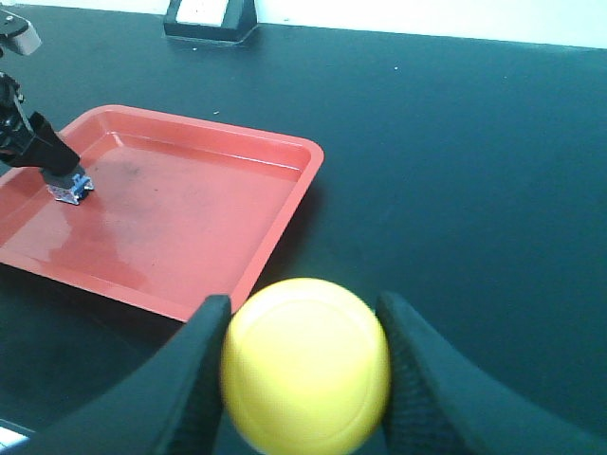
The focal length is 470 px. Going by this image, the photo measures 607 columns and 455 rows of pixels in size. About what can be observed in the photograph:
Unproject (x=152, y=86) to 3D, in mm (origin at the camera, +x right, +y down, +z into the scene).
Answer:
(-232, -194, 728)

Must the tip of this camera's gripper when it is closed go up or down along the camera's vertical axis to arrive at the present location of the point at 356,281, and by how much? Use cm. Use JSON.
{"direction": "down", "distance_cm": 3.4}

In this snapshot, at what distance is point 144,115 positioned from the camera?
607 mm

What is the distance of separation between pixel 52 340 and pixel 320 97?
1.488 ft

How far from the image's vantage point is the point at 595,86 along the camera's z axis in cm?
65.1

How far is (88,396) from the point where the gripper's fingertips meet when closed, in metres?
0.322

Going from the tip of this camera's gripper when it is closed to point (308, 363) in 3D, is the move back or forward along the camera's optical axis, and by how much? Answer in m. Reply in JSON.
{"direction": "back", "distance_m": 0.029}

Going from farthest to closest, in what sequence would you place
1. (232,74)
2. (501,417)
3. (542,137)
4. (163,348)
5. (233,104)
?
1. (232,74)
2. (233,104)
3. (542,137)
4. (163,348)
5. (501,417)

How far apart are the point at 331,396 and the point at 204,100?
0.663m

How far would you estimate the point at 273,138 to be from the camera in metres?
0.555

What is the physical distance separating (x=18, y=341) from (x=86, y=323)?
5.7 centimetres

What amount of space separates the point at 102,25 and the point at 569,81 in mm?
818

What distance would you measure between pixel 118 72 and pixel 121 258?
423 millimetres

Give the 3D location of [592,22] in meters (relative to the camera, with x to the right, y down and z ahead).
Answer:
(0.436, -0.287, 0.713)

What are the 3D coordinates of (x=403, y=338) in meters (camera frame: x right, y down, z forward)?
(0.021, 0.026, 0.097)

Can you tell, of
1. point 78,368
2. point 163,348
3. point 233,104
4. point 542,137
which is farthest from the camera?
point 233,104

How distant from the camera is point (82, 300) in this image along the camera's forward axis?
0.437 metres

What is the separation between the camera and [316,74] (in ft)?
2.386

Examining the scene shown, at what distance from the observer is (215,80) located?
731mm

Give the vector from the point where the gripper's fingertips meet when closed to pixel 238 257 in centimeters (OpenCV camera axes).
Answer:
(-6.3, 1.4, 33.9)

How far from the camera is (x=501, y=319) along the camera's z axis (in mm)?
398

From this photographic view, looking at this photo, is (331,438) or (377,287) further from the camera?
(377,287)

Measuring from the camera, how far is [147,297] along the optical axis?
39.7 centimetres

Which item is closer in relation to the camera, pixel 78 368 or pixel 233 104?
pixel 78 368

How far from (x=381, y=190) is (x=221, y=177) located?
0.611 feet

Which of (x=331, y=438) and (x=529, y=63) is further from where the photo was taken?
(x=529, y=63)

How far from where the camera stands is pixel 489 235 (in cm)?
46.7
